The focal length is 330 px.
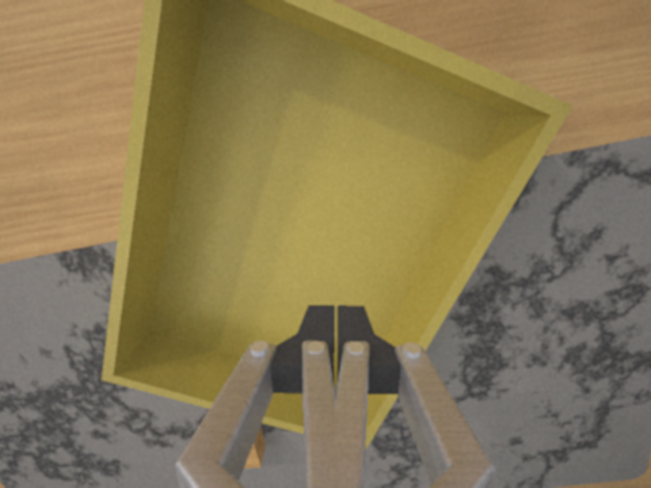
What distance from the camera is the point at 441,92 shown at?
7.61 inches

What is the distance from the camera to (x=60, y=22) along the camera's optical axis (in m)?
0.193

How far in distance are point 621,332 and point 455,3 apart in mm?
273

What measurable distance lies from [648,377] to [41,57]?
0.503 metres

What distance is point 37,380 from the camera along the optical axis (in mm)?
303

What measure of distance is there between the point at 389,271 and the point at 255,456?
21.2 cm

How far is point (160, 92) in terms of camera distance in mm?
166

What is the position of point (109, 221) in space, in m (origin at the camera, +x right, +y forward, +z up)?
(-0.154, 0.240, 0.016)

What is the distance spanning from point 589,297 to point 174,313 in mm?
321

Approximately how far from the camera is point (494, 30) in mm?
183

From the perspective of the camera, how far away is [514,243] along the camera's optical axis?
231mm

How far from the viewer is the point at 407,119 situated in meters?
0.200

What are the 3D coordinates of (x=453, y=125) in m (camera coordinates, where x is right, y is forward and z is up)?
(0.079, 0.200, 0.073)

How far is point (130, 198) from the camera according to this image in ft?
0.584
